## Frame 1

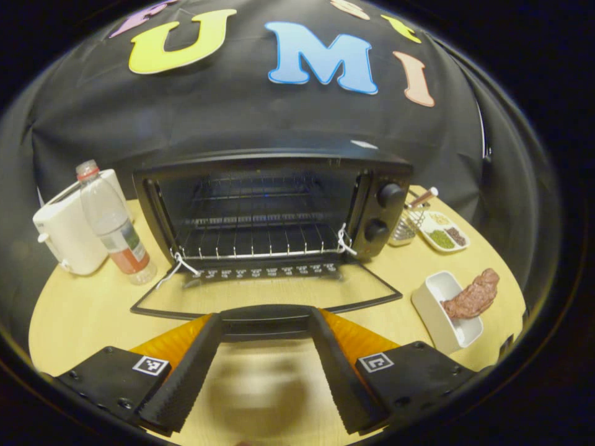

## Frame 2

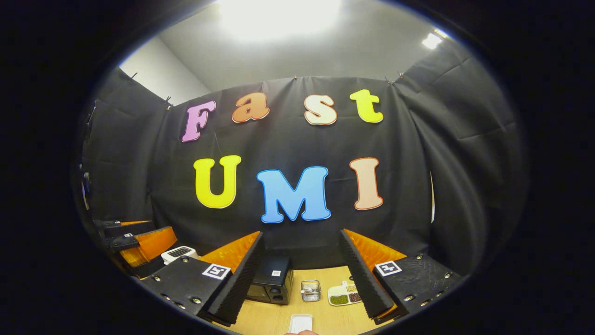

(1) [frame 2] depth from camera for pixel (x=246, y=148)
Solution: Roughly 74.6 cm from the viewpoint.
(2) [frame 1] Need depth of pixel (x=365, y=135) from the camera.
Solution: Maybe 55.2 cm.
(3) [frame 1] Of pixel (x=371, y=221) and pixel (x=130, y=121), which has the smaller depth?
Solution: Pixel (x=371, y=221) sits closer.
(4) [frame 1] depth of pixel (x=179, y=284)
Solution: I'd say 25.8 cm.
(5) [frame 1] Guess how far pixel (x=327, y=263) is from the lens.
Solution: It's 32.2 cm away.
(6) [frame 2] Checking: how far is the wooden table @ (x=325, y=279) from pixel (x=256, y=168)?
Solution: Somewhere around 73.1 cm.
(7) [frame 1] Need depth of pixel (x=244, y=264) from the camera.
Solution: Its depth is about 30.3 cm.
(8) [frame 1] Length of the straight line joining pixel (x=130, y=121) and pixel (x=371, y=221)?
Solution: About 64.3 cm.
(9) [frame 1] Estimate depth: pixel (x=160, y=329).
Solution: Pixel (x=160, y=329) sits about 18.5 cm away.
